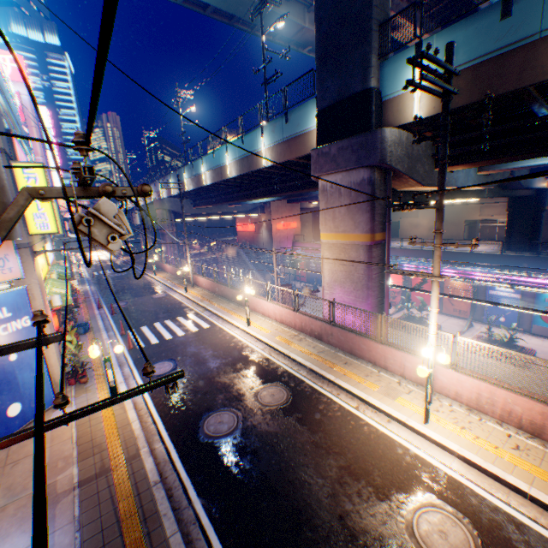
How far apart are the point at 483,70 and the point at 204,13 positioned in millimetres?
27286

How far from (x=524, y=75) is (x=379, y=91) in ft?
15.6

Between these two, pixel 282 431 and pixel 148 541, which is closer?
pixel 148 541

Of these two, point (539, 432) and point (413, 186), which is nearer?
point (539, 432)

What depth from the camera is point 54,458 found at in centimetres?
761

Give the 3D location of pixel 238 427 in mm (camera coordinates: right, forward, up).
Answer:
(-1110, 8562, -4803)

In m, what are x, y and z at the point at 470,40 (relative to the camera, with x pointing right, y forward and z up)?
(6.20, 8.65, 7.36)

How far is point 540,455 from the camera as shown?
22.1 ft

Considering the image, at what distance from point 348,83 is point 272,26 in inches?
405

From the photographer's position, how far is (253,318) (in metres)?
16.9

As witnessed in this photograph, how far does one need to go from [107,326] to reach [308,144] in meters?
16.7

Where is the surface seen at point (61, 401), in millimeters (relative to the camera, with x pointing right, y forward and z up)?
(-2257, 2906, -1349)

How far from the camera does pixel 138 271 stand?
37906 mm

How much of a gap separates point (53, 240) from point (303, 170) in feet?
66.4

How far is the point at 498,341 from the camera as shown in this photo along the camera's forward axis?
72.0 feet

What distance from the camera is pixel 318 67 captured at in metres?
12.6

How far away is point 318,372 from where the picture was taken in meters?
10.9

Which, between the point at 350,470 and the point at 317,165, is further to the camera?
the point at 317,165

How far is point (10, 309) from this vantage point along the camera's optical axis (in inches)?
335

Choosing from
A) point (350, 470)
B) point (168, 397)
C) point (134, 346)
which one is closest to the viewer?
point (350, 470)

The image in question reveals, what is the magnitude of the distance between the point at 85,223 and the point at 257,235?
48702mm

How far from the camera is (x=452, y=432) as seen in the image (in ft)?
24.9

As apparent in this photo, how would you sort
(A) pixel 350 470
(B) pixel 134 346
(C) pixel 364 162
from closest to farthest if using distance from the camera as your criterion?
1. (A) pixel 350 470
2. (C) pixel 364 162
3. (B) pixel 134 346
